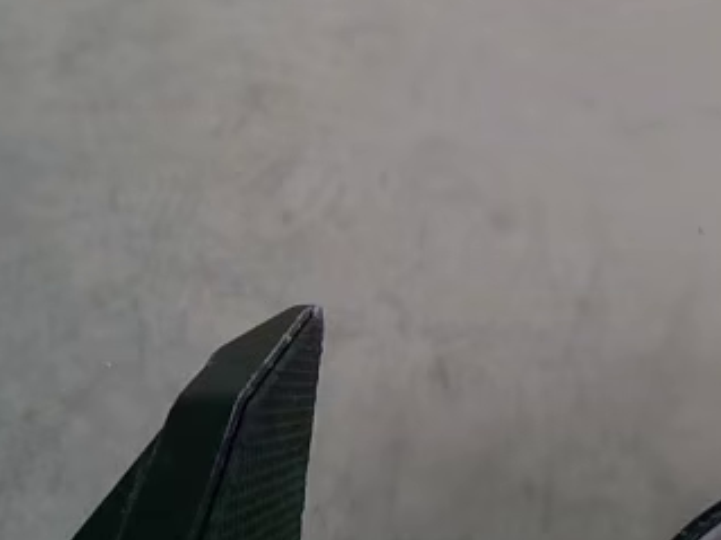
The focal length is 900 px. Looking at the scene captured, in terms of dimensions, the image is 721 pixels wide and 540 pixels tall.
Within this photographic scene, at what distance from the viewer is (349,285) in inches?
7.13

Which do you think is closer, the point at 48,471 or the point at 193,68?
the point at 48,471

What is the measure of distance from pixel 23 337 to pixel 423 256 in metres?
0.08

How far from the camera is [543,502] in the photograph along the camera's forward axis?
6.07 inches

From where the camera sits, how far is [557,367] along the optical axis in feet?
0.56

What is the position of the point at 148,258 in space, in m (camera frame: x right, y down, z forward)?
(-0.040, -0.003, 0.179)

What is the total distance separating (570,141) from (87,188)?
4.22 inches

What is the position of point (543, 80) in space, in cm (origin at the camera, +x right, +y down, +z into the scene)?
(4.6, -4.8, 21.9)

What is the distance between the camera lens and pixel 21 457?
0.15 meters

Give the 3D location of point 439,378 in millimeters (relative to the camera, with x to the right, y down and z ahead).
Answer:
(15, 20, 172)

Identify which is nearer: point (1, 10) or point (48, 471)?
point (48, 471)

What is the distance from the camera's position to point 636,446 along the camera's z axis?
0.16 meters

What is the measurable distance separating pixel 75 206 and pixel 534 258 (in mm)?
93

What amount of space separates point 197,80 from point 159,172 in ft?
0.09

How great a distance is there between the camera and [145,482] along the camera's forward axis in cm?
7.6

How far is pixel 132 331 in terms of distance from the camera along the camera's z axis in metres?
0.17

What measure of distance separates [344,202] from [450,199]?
0.077 feet

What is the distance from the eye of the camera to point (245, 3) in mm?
224

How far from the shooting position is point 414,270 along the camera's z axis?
0.607 feet

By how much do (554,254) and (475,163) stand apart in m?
0.03
